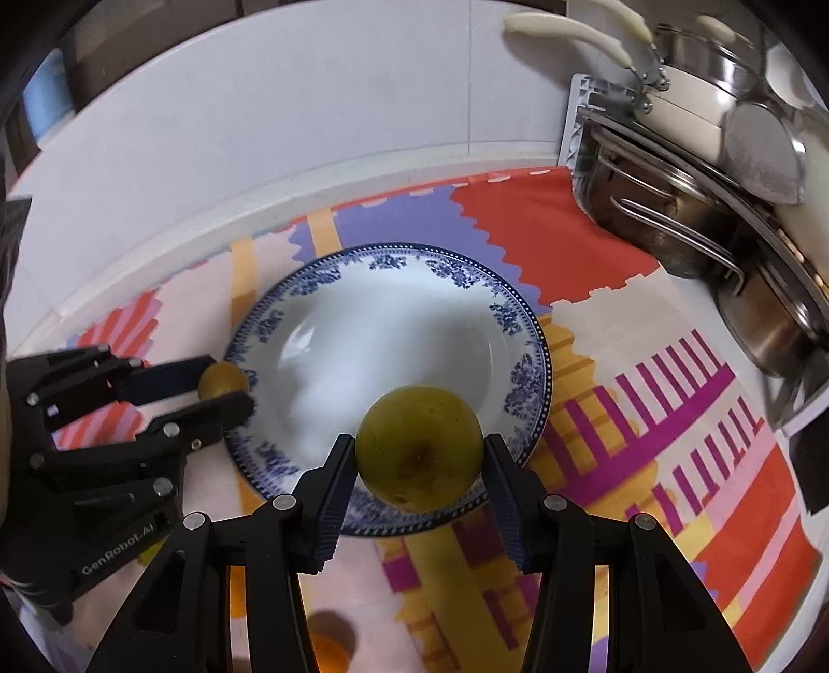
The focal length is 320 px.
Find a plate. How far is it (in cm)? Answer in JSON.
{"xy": [367, 321], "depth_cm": 22.4}
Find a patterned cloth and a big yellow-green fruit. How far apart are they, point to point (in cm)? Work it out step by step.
Patterned cloth: at (654, 426), depth ~ 17.0 cm
Big yellow-green fruit: at (418, 449), depth ~ 9.4 cm
Gap across the image ~ 16.1 cm
Depth gap = 17.0 - 9.4 = 7.6 cm
Total distance = sqrt(gap across the image**2 + depth gap**2) = sqrt(16.1**2 + 7.6**2) = 17.8 cm
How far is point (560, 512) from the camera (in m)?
0.07
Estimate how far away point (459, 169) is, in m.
0.31
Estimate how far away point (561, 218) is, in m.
0.30
